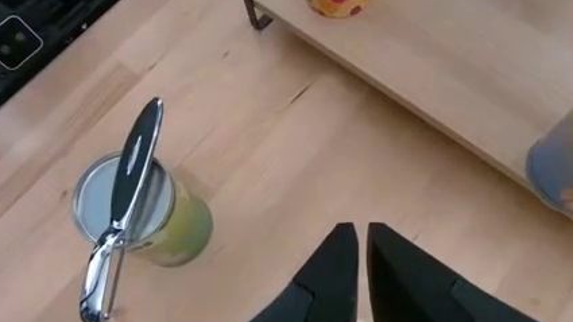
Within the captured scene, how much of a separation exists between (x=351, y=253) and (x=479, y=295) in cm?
2.6

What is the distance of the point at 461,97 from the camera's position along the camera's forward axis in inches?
13.72

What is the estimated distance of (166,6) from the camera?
47.6 centimetres

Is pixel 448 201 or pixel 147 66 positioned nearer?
pixel 448 201

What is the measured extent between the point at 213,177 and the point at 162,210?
4.35 inches

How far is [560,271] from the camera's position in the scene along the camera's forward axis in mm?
330

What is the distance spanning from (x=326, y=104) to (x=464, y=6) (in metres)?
0.151

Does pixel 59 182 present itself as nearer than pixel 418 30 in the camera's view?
No

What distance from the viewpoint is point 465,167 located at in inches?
14.63

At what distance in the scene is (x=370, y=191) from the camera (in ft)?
1.232

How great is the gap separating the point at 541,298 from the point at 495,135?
136 millimetres

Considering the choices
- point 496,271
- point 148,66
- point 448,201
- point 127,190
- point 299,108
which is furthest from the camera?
point 148,66

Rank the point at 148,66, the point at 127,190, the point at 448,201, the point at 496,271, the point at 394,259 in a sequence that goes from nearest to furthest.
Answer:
the point at 394,259 → the point at 127,190 → the point at 496,271 → the point at 448,201 → the point at 148,66

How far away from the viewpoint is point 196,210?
34.4cm

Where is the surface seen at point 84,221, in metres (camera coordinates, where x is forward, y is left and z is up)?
(0.290, 0.129, -0.039)

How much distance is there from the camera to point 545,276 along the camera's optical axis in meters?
0.330

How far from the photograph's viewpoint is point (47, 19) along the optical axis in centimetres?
46.0

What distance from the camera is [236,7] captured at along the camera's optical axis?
46.5cm

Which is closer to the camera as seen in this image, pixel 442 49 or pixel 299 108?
pixel 442 49

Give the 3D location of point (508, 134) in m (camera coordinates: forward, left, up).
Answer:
(0.332, -0.177, 0.022)

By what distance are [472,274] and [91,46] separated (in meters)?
0.430

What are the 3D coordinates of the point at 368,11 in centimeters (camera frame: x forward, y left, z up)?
(38.9, -7.5, 13.4)
